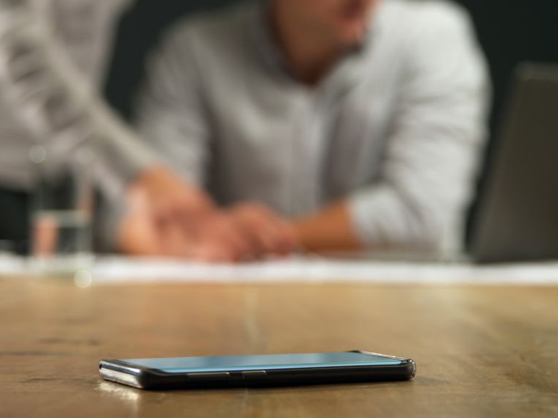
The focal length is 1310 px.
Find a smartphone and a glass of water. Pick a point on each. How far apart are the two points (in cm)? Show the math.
Smartphone: at (257, 369), depth: about 64.6 cm
Glass of water: at (62, 214), depth: about 133.4 cm
Gap in the image plane: about 21.4 cm
Depth gap = 133.4 - 64.6 = 68.8 cm
Total distance = sqrt(gap in the image plane^2 + depth gap^2) = sqrt(21.4^2 + 68.8^2) = 72.1 cm
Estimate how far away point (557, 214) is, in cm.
150.0
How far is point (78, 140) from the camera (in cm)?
158.1
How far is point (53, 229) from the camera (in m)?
1.336
